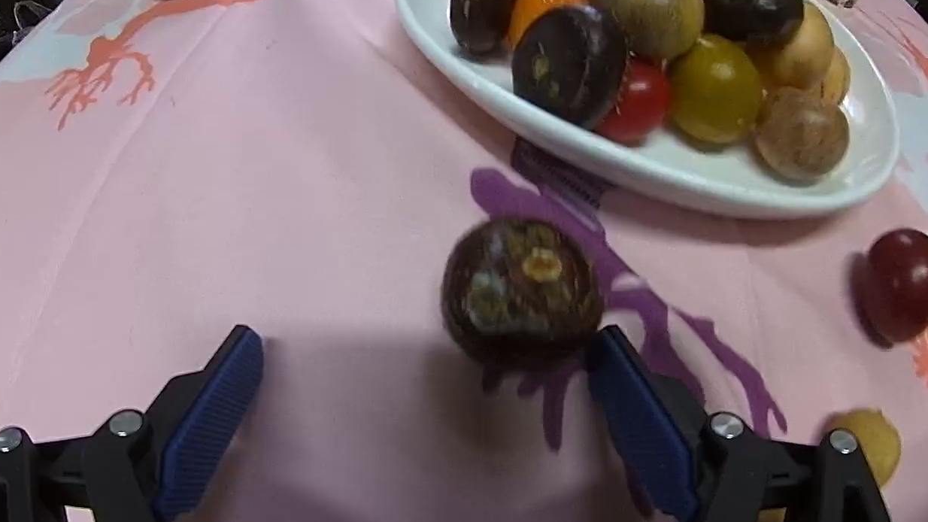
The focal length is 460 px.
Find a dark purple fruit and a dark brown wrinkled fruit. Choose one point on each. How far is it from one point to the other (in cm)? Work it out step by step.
Dark purple fruit: at (571, 60), depth ≈ 12.4 cm
Dark brown wrinkled fruit: at (520, 298), depth ≈ 10.3 cm
Difference across the image ≈ 6.6 cm
Depth difference = 12.4 − 10.3 = 2.1 cm
Distance = √(difference across the image² + depth difference²) = √(6.6² + 2.1²) = 6.9 cm
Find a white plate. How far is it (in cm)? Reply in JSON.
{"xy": [725, 192], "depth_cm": 10.4}
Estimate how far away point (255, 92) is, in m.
0.188
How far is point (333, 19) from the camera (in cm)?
21.6
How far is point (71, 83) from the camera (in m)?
0.215
